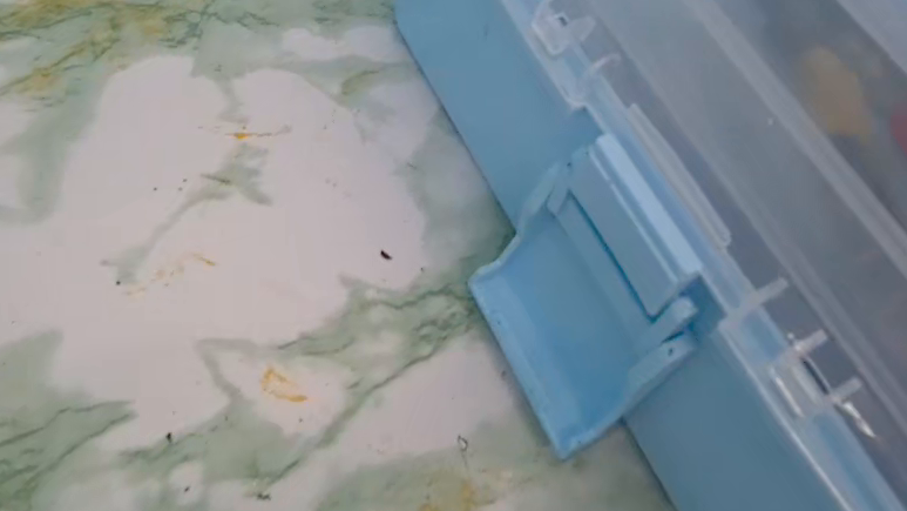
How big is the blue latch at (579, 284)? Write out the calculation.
True size ~ 4.9 cm
Endpoints: (524, 208), (653, 386)
Size in pixels = sqrt((653 - 524)**2 + (386 - 208)**2) = 220 px
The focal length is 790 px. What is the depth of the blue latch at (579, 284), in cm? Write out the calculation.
Depth = focal length * true size / size in pixels = 790 * 4.9 / 220 = 17.6 cm
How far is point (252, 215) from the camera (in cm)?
21.7
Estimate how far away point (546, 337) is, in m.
0.199
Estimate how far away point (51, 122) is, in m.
0.221
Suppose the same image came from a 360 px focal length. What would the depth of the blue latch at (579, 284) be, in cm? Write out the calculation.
Depth = focal length * true size / size in pixels = 360 * 4.9 / 220 = 8.0 cm
